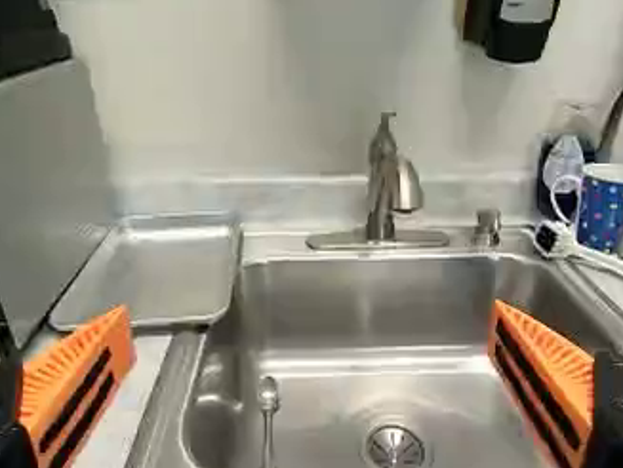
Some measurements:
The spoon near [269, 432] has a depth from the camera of 71.3 centimeters.
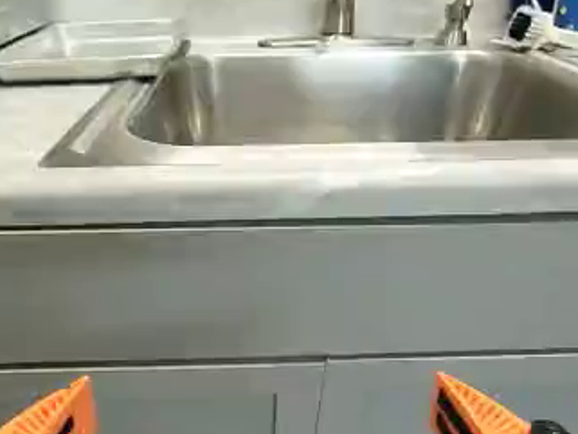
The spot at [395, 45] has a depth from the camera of 77.8 centimeters.
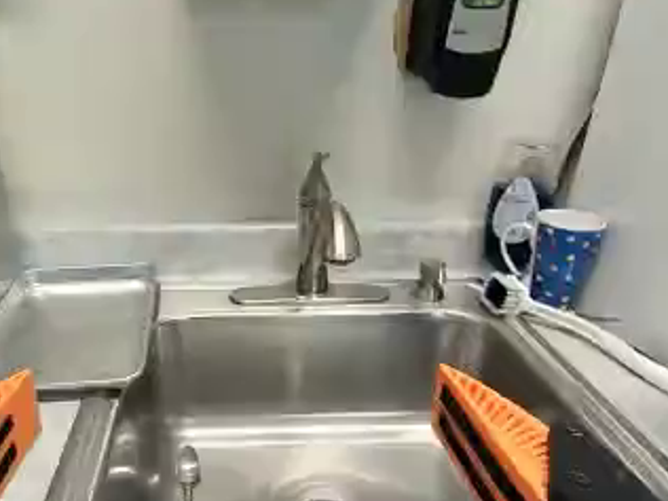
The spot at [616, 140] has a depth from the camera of 81.0 centimeters.
